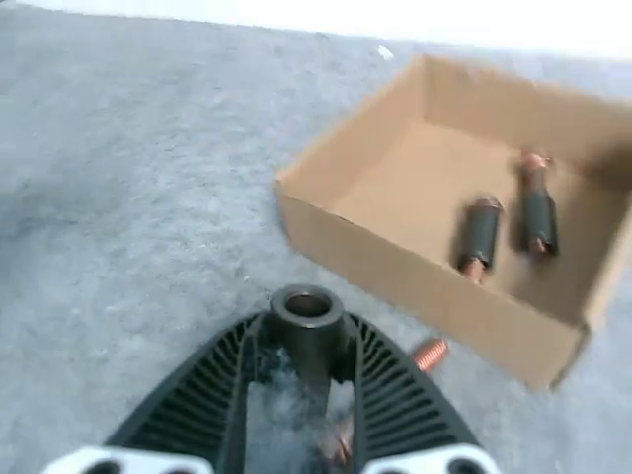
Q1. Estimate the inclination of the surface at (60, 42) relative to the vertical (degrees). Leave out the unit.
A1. 90

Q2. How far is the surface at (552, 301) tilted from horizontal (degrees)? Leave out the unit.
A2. 1

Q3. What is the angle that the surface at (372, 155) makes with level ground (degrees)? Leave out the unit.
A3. 87

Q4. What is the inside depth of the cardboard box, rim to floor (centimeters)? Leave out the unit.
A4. 4.9

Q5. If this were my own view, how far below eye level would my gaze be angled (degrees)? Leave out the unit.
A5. 46

